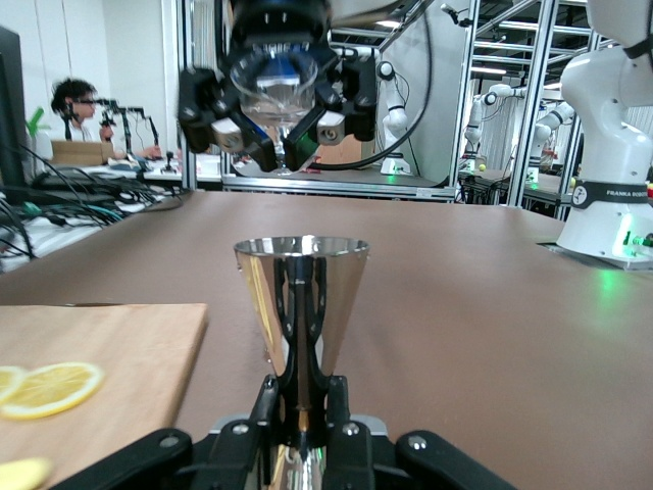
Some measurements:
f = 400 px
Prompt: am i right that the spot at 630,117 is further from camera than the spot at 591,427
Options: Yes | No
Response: Yes

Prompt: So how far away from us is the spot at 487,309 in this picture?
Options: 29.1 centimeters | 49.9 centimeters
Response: 49.9 centimeters

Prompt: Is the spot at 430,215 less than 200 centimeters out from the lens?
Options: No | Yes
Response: Yes

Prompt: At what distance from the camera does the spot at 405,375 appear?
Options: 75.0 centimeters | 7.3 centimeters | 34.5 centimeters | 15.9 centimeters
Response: 34.5 centimeters

